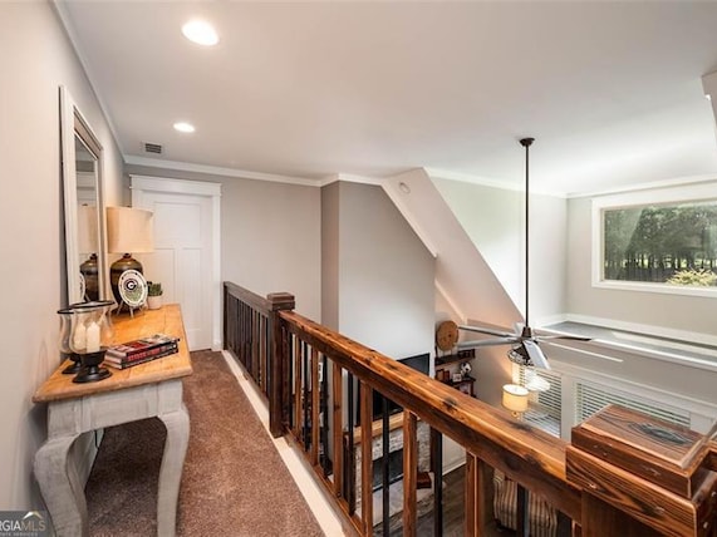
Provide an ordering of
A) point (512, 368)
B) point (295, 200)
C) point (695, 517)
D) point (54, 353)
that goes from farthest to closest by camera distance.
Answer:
point (512, 368) > point (295, 200) > point (54, 353) > point (695, 517)

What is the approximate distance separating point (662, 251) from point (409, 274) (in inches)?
130

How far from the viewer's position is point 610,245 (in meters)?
4.86

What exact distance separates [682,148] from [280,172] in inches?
171

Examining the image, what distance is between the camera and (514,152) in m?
3.35

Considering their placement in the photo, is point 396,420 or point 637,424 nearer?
point 637,424

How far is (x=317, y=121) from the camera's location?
279 cm

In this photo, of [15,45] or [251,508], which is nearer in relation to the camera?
[15,45]

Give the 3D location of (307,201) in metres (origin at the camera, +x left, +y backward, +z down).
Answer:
(0.72, -4.85, -0.95)

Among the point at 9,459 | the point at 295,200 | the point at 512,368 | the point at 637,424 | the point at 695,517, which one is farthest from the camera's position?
the point at 512,368

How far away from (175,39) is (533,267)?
4.73m

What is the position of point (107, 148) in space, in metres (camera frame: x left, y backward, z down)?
(1.90, -2.67, -0.91)

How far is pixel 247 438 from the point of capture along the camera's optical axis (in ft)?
7.05

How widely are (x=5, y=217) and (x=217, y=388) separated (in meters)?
2.20

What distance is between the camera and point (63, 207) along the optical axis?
5.21ft

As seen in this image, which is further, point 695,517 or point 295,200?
point 295,200

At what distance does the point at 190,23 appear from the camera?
5.45 ft

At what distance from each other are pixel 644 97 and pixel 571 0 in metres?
1.27

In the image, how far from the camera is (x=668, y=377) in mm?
3625

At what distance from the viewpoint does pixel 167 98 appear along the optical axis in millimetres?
2451

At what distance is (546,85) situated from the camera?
2.12m

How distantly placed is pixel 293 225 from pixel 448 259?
238 centimetres

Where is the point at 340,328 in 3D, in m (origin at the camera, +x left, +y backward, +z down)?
(0.23, -4.57, 0.79)
